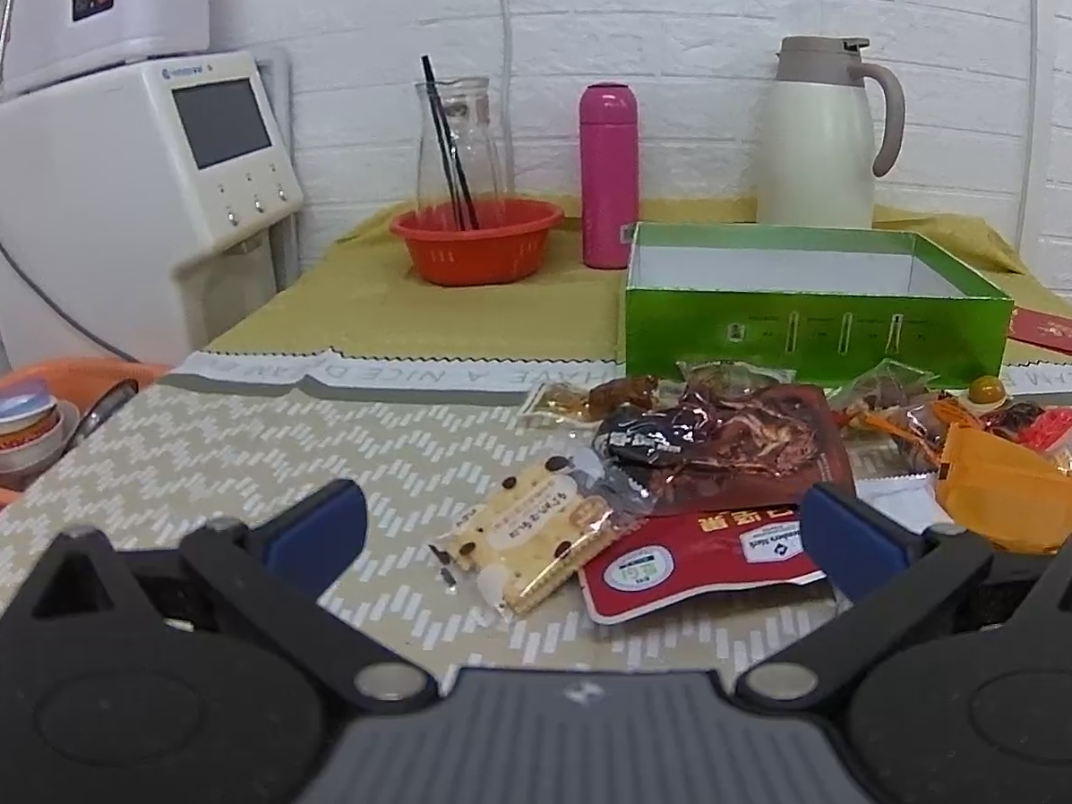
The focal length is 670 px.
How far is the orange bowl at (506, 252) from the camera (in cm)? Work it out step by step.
Physical size ≈ 14.3 cm
Edge pixels: (410, 253), (547, 236)
Size in the image = √((547 − 410)² + (253 − 236)²) = 138 px
Depth = focal length × physical size ÷ size in the image = 670 × 14.3 ÷ 138 = 69.4 cm
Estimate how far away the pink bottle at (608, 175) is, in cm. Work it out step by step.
Physical size ≈ 6.1 cm
Edge pixels: (581, 176), (637, 175)
Size in the image = √((637 − 581)² + (176 − 175)²) = 56 px
Depth = focal length × physical size ÷ size in the image = 670 × 6.1 ÷ 56 = 73.0 cm
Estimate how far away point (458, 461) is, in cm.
37.2
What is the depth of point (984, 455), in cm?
28.7
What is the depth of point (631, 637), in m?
0.247
